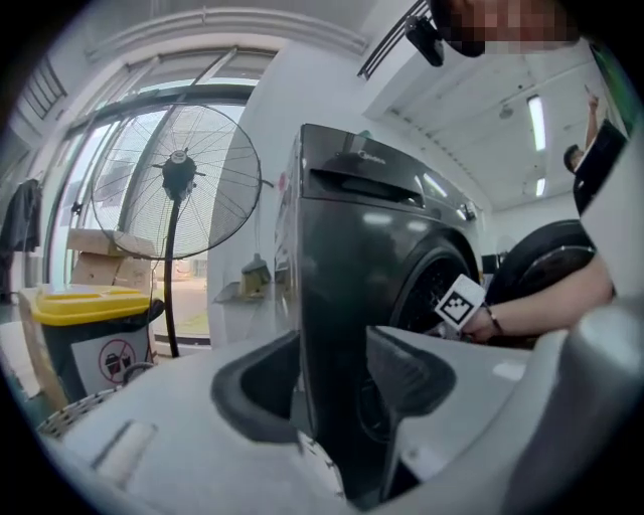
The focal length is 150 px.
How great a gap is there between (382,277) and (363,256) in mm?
39

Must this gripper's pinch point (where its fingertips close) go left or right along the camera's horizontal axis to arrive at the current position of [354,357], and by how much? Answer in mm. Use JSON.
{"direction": "right", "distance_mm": 23}

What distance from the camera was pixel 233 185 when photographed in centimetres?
78.6

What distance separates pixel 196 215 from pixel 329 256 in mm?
922

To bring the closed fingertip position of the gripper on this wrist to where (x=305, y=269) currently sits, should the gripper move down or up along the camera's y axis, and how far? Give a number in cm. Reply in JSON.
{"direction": "up", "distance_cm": 3.8}

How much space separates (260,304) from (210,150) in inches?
40.69

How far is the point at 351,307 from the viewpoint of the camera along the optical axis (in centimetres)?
16.8

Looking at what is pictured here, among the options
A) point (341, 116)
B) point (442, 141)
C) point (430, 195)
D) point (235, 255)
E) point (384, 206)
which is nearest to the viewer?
point (384, 206)

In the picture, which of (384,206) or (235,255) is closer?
(384,206)

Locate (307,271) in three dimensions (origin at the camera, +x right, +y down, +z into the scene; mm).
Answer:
(-23, 18, 155)

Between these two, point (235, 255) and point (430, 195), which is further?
point (235, 255)

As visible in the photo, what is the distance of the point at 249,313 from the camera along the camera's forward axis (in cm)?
57.2

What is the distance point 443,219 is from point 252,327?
74.1 cm

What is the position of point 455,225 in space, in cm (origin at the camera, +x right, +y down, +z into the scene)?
(27.2, -6.1, 27.1)

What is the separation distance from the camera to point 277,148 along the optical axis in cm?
92.7

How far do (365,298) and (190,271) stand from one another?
127.7cm

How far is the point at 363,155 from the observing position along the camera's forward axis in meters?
0.199

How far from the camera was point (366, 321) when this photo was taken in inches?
6.85

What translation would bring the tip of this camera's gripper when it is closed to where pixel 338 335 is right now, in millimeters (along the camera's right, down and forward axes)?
(2, 40, 50)

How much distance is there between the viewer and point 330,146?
183mm

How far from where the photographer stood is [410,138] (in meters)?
1.698

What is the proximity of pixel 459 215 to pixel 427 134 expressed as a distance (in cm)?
261.4

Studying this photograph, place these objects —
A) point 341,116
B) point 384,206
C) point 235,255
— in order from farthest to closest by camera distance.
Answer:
point 341,116 → point 235,255 → point 384,206

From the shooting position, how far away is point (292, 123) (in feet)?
3.260

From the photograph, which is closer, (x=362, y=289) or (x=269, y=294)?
(x=362, y=289)

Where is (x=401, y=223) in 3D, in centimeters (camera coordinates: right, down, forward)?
(10.4, -4.3, 20.5)

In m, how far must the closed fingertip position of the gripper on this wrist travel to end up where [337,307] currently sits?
0.053
